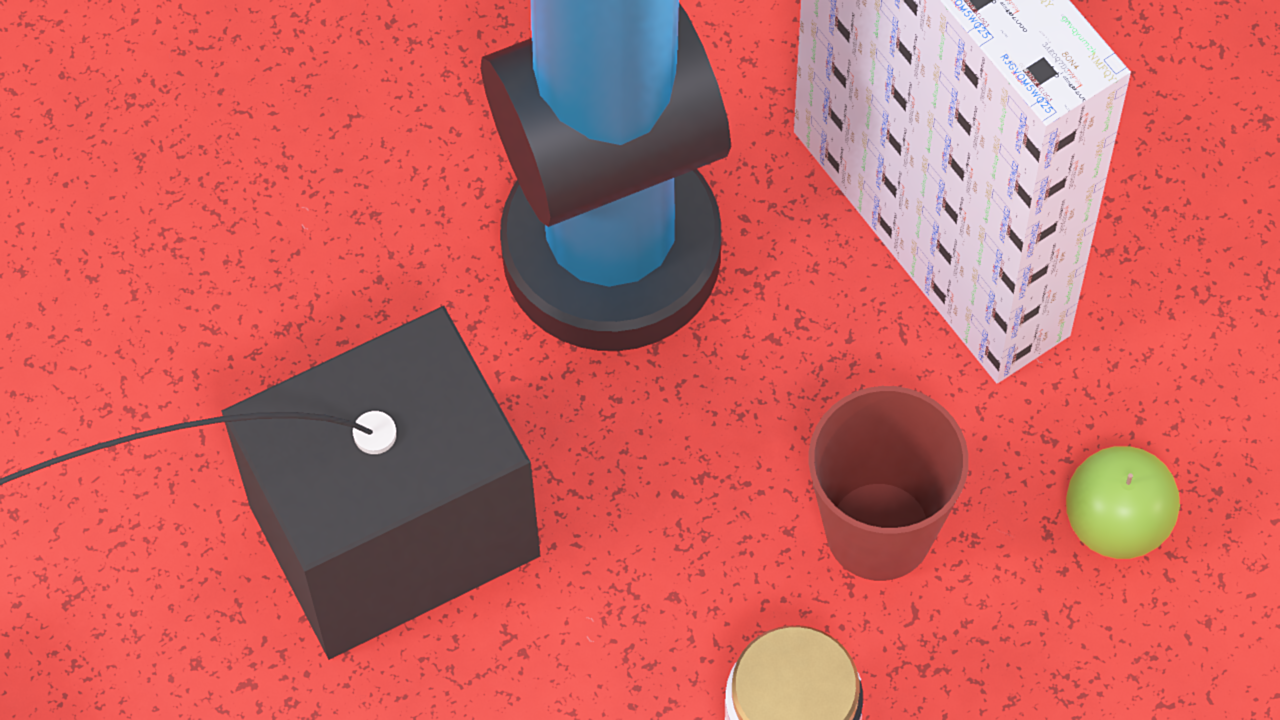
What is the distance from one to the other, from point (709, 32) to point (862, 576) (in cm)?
35.2

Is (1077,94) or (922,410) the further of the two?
(922,410)

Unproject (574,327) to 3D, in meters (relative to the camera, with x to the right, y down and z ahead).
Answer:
(-0.036, -0.018, 2.015)

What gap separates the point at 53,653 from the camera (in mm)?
1971

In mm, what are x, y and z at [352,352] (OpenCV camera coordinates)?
(-150, -4, 1890)

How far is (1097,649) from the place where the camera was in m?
1.964

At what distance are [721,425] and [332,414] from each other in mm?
251

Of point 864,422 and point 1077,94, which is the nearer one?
point 1077,94

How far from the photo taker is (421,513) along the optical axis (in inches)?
73.00

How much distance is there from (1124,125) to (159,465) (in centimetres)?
58.6

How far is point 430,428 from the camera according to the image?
1.872 metres

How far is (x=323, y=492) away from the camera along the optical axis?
185.8 cm

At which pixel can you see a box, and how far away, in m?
(969,151), 1.861 m

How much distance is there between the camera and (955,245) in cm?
196.0

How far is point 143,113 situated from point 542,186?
34.5 cm

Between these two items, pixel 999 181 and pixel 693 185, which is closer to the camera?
pixel 999 181

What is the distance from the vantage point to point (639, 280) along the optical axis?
202.0 cm

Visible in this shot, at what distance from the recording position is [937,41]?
1.813 metres
